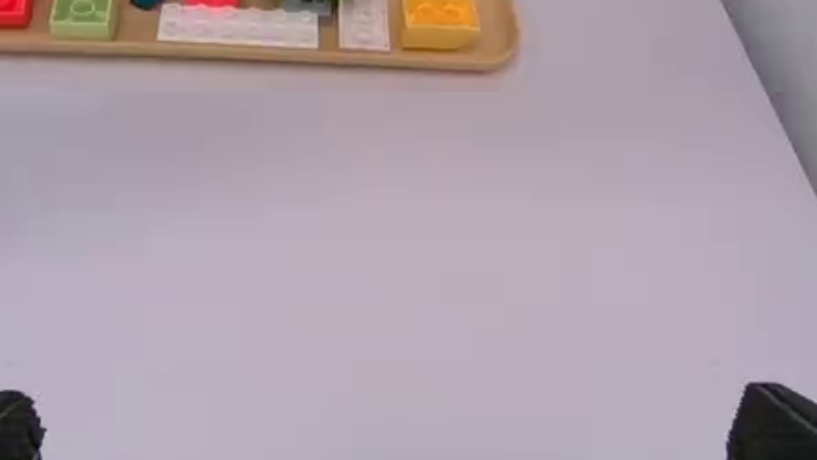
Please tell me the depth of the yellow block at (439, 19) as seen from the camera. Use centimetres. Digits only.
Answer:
46.3
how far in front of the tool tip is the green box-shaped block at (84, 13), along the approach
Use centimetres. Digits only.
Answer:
34.2
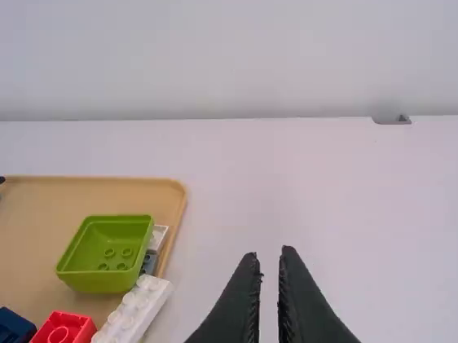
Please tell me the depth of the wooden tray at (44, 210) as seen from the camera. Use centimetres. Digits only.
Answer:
36.7
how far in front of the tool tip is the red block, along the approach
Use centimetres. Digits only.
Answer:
8.2
